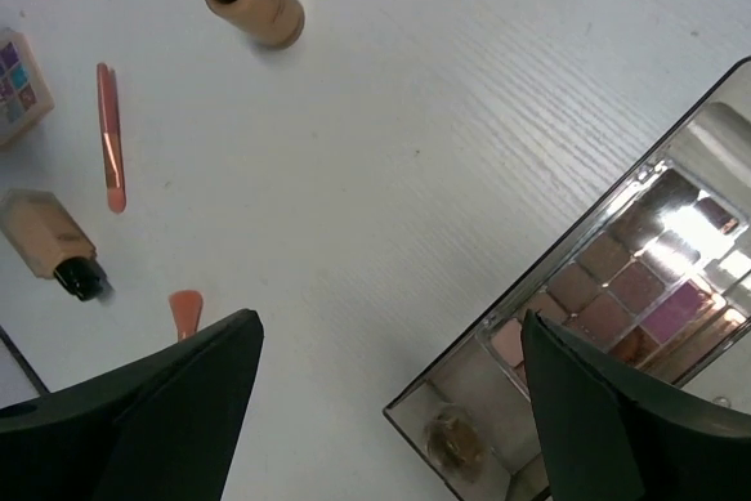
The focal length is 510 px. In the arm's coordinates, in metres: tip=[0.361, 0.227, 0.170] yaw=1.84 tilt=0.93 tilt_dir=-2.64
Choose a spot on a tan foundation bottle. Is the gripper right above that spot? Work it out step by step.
Tan foundation bottle: at (56, 249)
Where the gripper would land: (479, 296)
Offset right in the picture ≈ -0.301 m
Offset up in the picture ≈ 0.027 m
Picture right, in the arm's axes = (cos(yaw), sin(yaw)) = (cos(1.84), sin(1.84)) = (-0.266, 0.964)
Picture up, in the arm's axes = (-sin(yaw), cos(yaw)) = (-0.964, -0.266)
Move = offset right × picture right + offset up × picture up = -0.301 × (-0.266, 0.964) + 0.027 × (-0.964, -0.266) = (0.054, -0.297) m
New position = tip + move = (0.361, 0.227) + (0.054, -0.297) = (0.415, -0.070) m
Distance to move = √(0.054² + (-0.297)²) = 0.302 m
Lined up (within 0.02 m)? 0.302 ≥ 0.02, so no
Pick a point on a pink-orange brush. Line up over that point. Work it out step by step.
Pink-orange brush: at (107, 88)
Where the gripper would land: (479, 296)
Offset right in the picture ≈ -0.273 m
Offset up in the picture ≈ 0.146 m
Picture right, in the arm's axes = (cos(yaw), sin(yaw)) = (cos(1.84), sin(1.84)) = (-0.266, 0.964)
Picture up, in the arm's axes = (-sin(yaw), cos(yaw)) = (-0.964, -0.266)
Move = offset right × picture right + offset up × picture up = -0.273 × (-0.266, 0.964) + 0.146 × (-0.964, -0.266) = (-0.068, -0.302) m
New position = tip + move = (0.361, 0.227) + (-0.068, -0.302) = (0.293, -0.075) m
Distance to move = √((-0.068)² + (-0.302)²) = 0.310 m
Lined up already (within 0.02 m)? 0.310 ≥ 0.02, so no
